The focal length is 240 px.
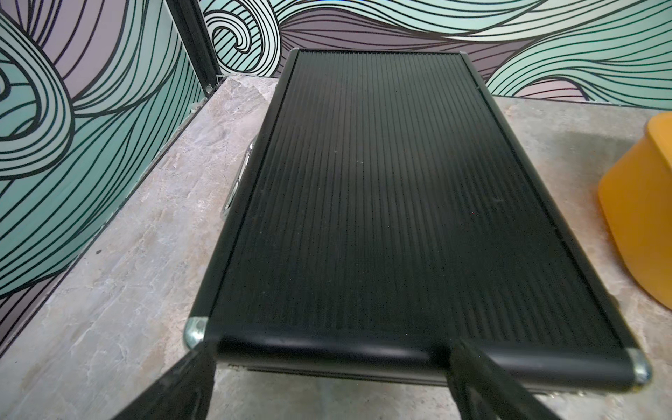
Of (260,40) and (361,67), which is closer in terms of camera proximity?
(361,67)

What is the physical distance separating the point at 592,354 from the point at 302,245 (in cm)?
13.7

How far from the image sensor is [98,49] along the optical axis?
25.2 cm

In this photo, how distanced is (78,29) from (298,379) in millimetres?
366

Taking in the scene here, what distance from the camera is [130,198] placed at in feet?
0.810

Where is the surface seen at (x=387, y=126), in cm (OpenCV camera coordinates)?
(4.6, -6.6, 19.2)

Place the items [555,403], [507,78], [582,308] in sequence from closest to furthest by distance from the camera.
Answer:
[582,308], [555,403], [507,78]

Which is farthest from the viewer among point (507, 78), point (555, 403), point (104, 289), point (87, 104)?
point (507, 78)

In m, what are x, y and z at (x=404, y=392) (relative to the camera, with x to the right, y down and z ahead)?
(0.046, 0.105, 0.147)

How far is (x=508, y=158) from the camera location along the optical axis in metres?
0.169

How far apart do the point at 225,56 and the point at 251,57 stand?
45mm

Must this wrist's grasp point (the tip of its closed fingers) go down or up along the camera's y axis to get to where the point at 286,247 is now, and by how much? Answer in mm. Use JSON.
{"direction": "up", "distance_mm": 33}

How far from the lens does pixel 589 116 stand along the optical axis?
30.7 centimetres

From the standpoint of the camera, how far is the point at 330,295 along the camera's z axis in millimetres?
117

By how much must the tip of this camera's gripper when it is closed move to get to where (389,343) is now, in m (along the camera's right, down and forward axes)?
(0.025, 0.004, 0.009)

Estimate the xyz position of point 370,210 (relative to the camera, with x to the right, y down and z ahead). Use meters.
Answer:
(0.024, -0.002, 0.145)

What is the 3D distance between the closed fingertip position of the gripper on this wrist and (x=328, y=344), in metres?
0.011

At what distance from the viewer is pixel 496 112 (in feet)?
0.654

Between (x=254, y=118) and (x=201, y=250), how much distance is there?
7.24 inches

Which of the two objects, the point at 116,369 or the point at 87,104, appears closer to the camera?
the point at 116,369

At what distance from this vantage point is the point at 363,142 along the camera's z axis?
18.1 cm

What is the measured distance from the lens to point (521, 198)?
148 millimetres

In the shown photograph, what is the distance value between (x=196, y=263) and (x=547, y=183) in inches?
13.56

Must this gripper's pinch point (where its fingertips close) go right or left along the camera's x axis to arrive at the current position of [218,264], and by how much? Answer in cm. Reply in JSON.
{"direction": "left", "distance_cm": 6.1}

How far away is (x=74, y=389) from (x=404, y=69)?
0.360m

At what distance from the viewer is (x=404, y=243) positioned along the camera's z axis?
0.132 meters
